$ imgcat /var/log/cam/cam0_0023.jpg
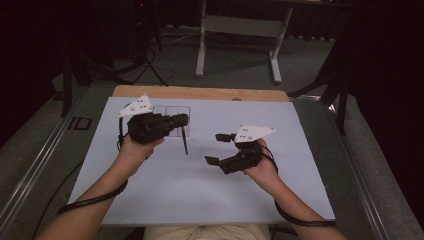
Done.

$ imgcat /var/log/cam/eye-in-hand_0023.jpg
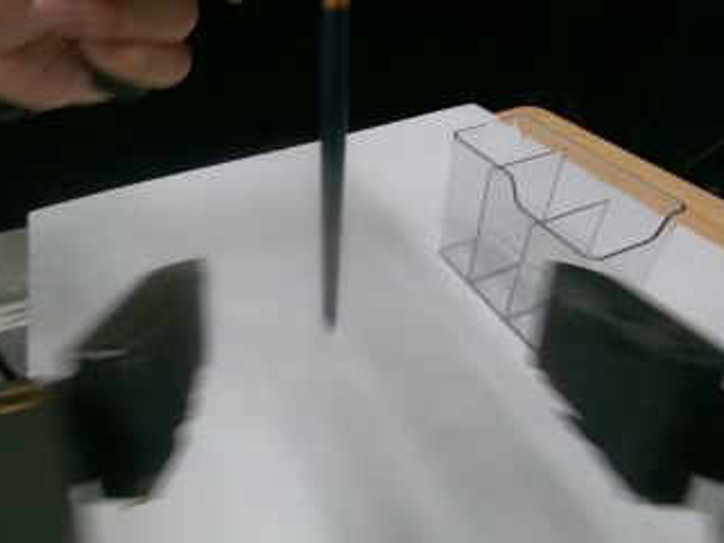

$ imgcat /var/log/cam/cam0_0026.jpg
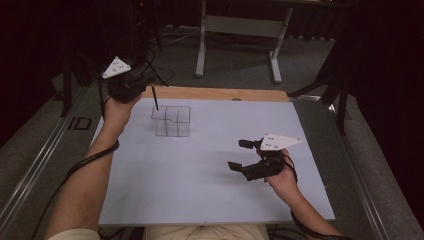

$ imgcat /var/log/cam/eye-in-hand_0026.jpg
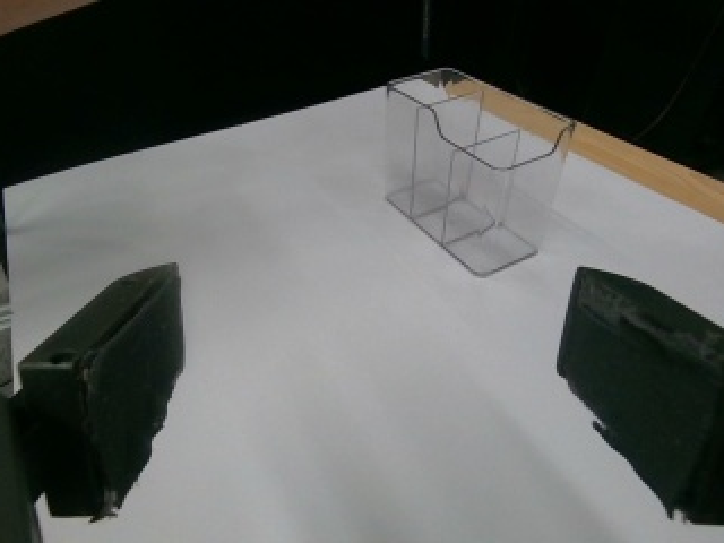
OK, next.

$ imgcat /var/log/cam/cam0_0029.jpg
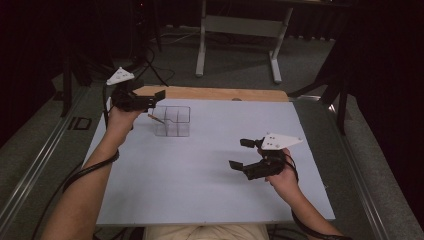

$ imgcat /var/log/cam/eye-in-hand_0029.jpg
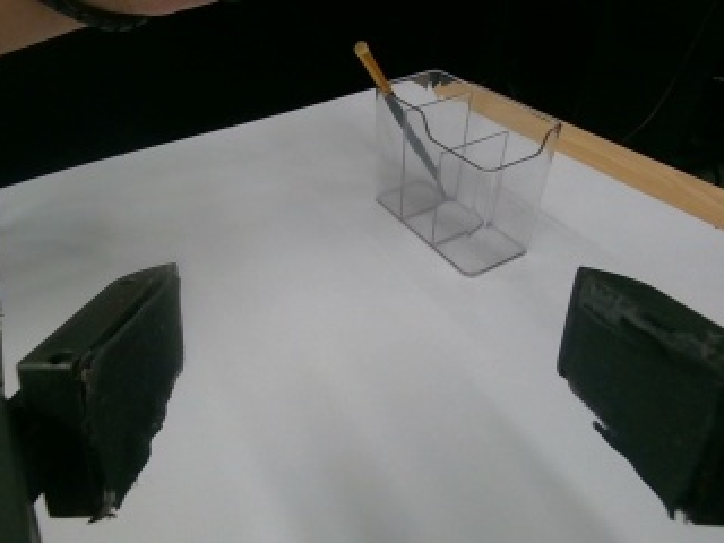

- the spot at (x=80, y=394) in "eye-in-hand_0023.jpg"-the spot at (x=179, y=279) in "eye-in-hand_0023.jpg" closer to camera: The spot at (x=80, y=394) in "eye-in-hand_0023.jpg"
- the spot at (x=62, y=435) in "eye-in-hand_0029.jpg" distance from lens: 60 mm
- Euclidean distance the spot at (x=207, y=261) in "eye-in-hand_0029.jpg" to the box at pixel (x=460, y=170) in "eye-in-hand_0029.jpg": 200 mm
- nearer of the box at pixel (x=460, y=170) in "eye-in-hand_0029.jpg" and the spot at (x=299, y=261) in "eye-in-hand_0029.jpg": The box at pixel (x=460, y=170) in "eye-in-hand_0029.jpg"
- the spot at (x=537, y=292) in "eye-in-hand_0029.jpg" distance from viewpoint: 347 mm
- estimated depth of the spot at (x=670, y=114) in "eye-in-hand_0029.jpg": 1413 mm
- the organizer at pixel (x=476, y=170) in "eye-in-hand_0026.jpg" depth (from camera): 314 mm
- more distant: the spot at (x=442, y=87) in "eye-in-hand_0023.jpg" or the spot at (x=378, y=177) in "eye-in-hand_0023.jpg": The spot at (x=442, y=87) in "eye-in-hand_0023.jpg"
